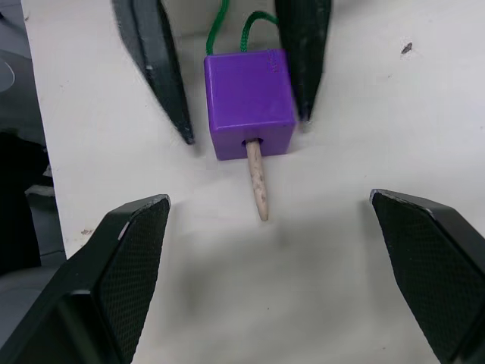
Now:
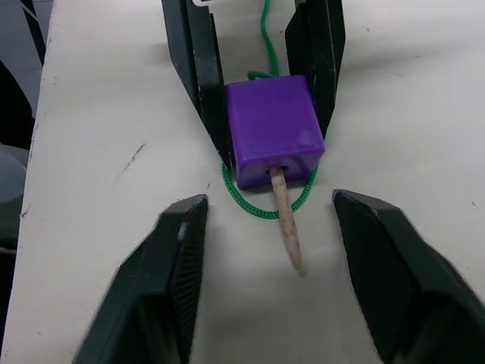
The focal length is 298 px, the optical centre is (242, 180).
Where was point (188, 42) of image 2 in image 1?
moved
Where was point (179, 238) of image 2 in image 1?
on the gripper
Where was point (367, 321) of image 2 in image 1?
on the gripper
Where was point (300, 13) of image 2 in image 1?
out of view
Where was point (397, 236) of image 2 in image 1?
on the gripper
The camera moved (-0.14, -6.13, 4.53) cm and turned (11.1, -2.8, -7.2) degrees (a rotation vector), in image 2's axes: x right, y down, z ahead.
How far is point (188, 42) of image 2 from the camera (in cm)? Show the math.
Match in image 1: it moved, so can't triangulate
Depth by eye ≈ 9.4 cm
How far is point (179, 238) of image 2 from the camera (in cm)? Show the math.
Match in image 1: it moves with the camera, so can't triangulate
Depth by eye ≈ 7.0 cm
